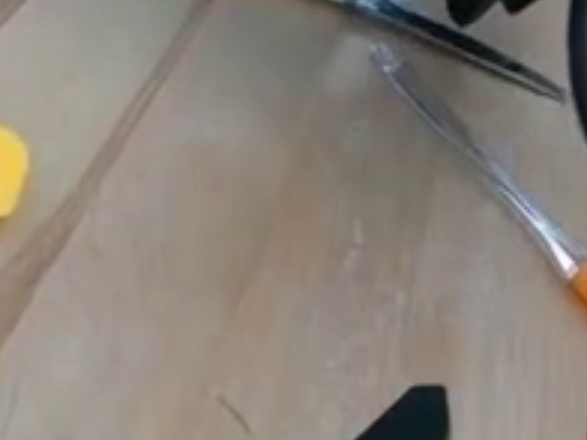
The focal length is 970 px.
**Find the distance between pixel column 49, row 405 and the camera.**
approximately 22.1 cm

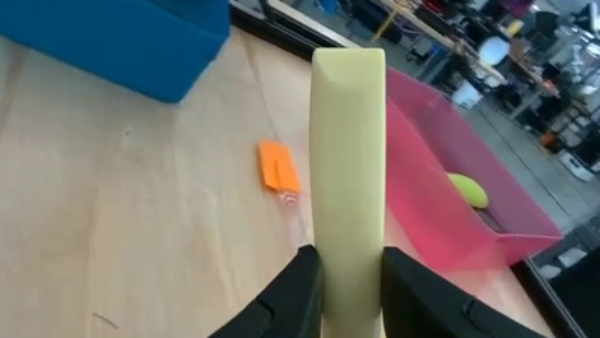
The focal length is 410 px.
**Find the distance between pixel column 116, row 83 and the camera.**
approximately 29.8 cm

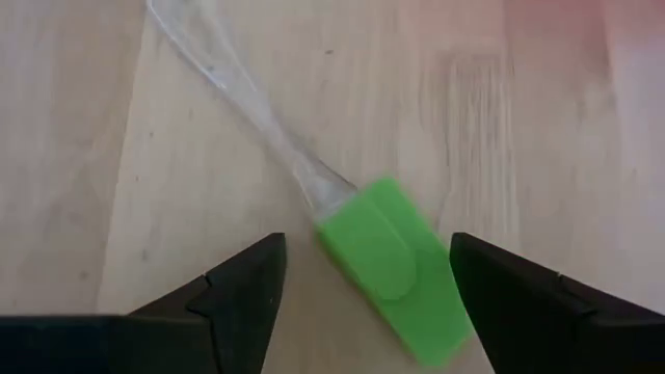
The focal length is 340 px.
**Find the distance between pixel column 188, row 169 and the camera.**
approximately 9.3 cm

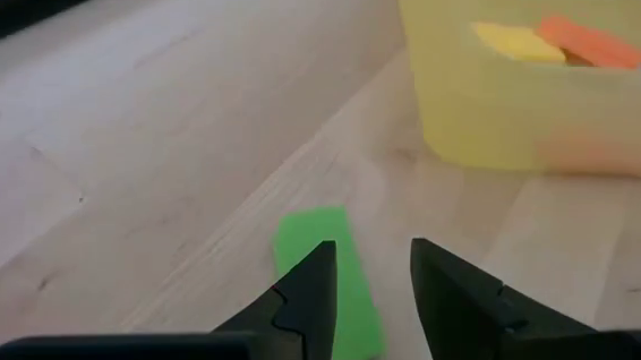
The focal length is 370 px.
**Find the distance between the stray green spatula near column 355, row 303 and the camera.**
approximately 13.2 cm

